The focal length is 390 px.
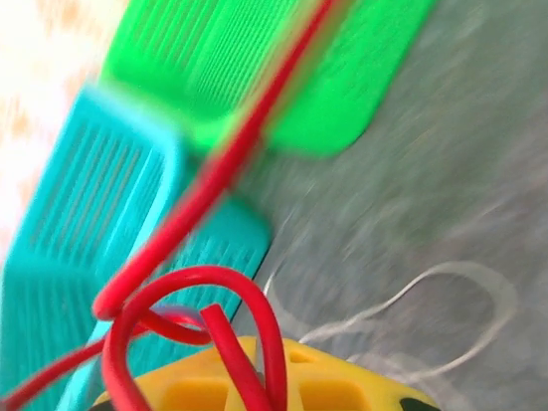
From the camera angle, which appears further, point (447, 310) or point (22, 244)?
point (22, 244)

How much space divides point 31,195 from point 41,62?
164mm

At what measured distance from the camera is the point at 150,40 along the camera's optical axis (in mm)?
453

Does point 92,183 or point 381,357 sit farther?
point 92,183

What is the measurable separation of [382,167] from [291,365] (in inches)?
6.97

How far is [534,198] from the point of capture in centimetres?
16.8

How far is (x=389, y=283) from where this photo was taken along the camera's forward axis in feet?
0.67

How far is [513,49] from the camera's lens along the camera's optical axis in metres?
0.20

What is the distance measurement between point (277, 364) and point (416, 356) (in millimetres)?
142

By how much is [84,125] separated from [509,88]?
43.0 cm

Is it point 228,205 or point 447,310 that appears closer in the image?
point 447,310

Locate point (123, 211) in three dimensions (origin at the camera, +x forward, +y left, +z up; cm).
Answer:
(49.2, 19.2, -0.8)

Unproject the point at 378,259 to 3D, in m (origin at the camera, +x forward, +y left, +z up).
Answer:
(0.214, -0.057, -0.029)

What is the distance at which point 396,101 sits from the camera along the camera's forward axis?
241 millimetres

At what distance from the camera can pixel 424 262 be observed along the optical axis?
0.20 m

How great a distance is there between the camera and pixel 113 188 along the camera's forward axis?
0.48m

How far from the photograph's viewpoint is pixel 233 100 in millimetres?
391

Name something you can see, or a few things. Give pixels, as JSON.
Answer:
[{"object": "white cable", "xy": [448, 269]}, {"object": "red cable", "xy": [241, 132]}]
